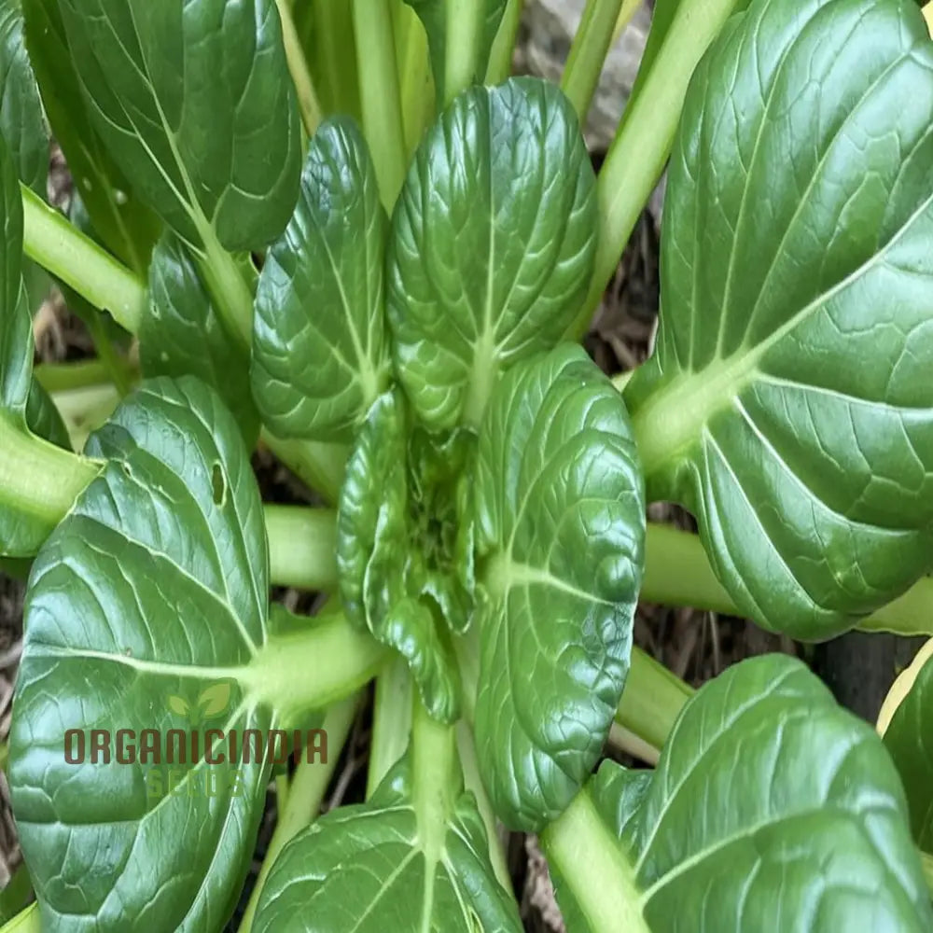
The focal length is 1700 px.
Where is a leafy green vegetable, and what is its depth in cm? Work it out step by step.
Position in the image: (553, 580)
Edges: (538, 827), (568, 345)
Apparent span = √((568 - 538)² + (827 - 345)²) = 483 px
True span ≈ 10.3 cm
Distance from the camera = focal length × true span / apparent span = 1700 × 10.3 / 483 = 36.3 cm
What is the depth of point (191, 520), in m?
0.371
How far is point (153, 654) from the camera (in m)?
0.356
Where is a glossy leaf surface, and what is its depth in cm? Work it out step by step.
Position in the image: (129, 663)
Edges: (118, 928), (174, 383)
Apparent span = √((174 - 118)² + (928 - 383)²) = 548 px
True span ≈ 11.5 cm
Distance from the camera = focal length × true span / apparent span = 1700 × 11.5 / 548 = 35.7 cm
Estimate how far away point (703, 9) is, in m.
0.403
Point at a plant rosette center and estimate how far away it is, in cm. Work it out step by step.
Position in the image: (410, 543)
Edges: (396, 389), (432, 714)
Apparent span = √((432 - 396)² + (714 - 389)²) = 327 px
True span ≈ 8.0 cm
Distance from the camera = focal length × true span / apparent span = 1700 × 8.0 / 327 = 41.6 cm
